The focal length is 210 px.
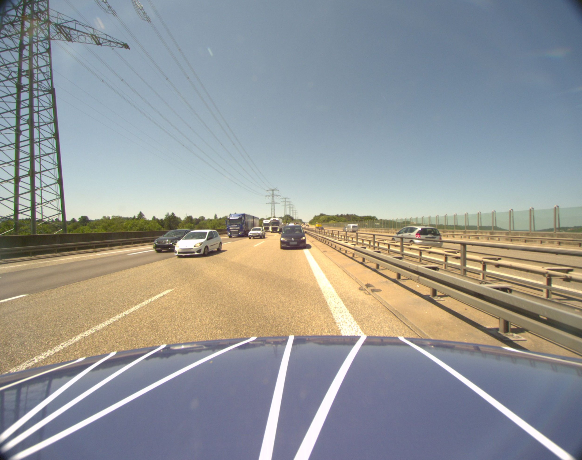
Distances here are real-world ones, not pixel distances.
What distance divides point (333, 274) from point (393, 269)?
279cm

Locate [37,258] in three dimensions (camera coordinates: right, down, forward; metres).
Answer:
(-15.66, 1.72, 13.23)

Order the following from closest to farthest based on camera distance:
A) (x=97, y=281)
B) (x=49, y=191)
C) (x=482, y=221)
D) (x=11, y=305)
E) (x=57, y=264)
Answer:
1. (x=11, y=305)
2. (x=97, y=281)
3. (x=57, y=264)
4. (x=482, y=221)
5. (x=49, y=191)

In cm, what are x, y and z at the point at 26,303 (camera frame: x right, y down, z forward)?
(-648, 179, 525)

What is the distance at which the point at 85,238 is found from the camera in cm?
1705

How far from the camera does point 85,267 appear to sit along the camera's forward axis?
10186 mm

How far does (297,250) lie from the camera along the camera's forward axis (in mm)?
14219

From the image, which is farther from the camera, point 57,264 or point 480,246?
point 57,264

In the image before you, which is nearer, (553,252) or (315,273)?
(315,273)

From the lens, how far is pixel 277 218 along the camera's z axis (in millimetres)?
57201

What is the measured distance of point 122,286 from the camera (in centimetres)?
653

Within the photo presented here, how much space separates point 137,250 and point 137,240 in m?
4.51

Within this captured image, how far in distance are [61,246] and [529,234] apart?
40.1 meters

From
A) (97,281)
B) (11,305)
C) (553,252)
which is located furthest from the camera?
(553,252)

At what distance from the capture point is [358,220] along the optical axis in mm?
79063

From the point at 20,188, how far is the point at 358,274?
179 ft

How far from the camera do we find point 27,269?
1012 centimetres

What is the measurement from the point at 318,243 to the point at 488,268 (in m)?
13.7

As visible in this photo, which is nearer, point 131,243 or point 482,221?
point 131,243

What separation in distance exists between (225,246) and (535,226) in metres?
30.4

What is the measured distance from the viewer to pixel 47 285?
7002 mm

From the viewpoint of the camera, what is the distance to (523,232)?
22.4 meters

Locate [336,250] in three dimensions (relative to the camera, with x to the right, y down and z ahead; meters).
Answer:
(2.70, 1.22, 12.77)
